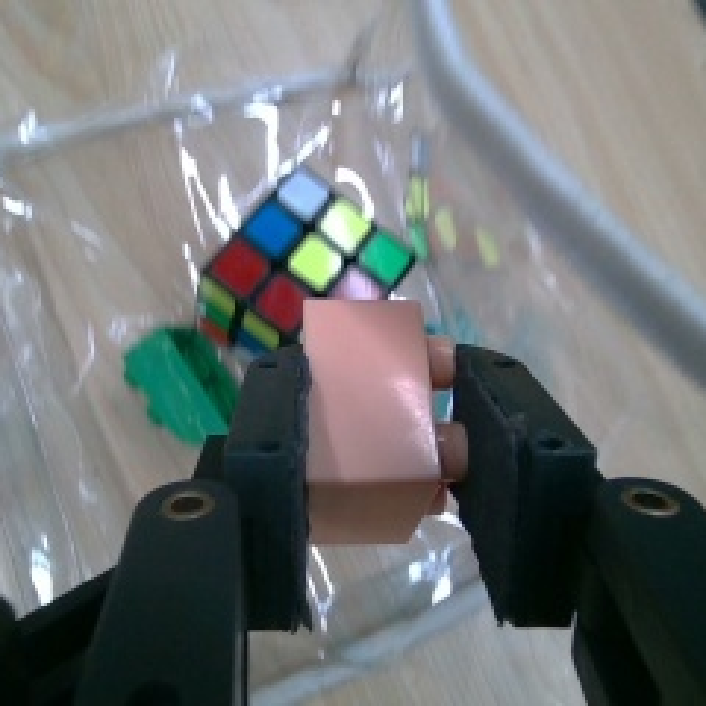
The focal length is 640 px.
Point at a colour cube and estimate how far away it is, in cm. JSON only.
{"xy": [310, 251], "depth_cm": 21.9}
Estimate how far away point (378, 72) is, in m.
0.309
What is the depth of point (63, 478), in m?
0.239
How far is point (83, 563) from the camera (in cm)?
23.3
